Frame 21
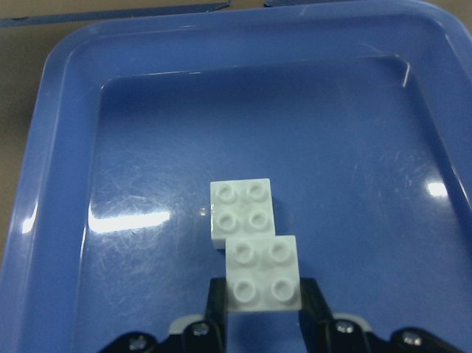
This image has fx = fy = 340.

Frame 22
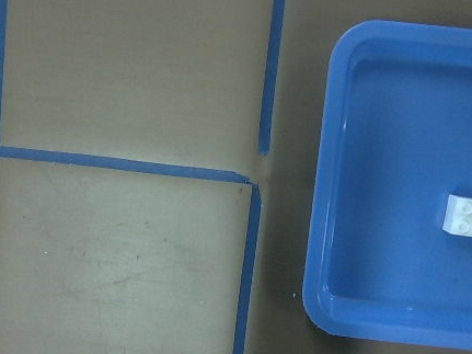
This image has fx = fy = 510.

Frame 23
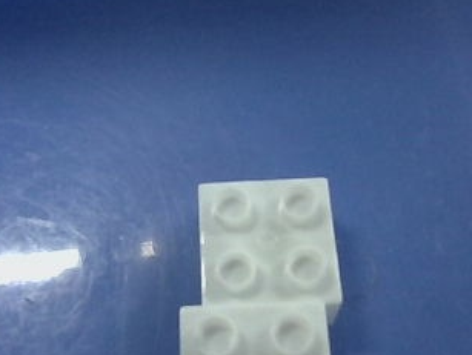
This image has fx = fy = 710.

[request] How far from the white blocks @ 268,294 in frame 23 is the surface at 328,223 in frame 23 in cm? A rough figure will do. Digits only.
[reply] 2
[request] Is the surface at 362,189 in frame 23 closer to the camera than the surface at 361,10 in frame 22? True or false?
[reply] true
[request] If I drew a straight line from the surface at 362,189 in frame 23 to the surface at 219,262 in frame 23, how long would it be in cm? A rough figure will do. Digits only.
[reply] 5
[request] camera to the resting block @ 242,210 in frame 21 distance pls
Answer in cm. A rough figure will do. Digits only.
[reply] 17
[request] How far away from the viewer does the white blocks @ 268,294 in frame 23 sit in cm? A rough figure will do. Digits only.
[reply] 16
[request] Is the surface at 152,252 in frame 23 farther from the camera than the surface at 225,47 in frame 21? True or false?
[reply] false
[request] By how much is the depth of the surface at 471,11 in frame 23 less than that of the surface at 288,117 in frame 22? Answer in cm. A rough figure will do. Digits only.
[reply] 23
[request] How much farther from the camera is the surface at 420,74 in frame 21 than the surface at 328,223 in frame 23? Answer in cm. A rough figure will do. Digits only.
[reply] 6
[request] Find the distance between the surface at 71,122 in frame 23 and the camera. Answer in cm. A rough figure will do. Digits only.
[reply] 21
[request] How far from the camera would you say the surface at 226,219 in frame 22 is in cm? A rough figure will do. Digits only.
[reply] 46
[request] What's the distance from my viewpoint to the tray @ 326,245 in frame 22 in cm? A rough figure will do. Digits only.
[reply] 46
